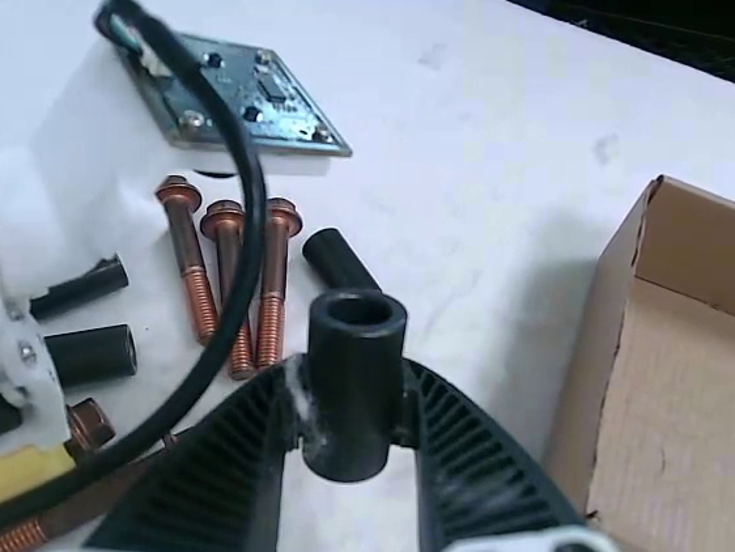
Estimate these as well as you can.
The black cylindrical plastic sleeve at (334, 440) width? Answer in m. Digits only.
0.021
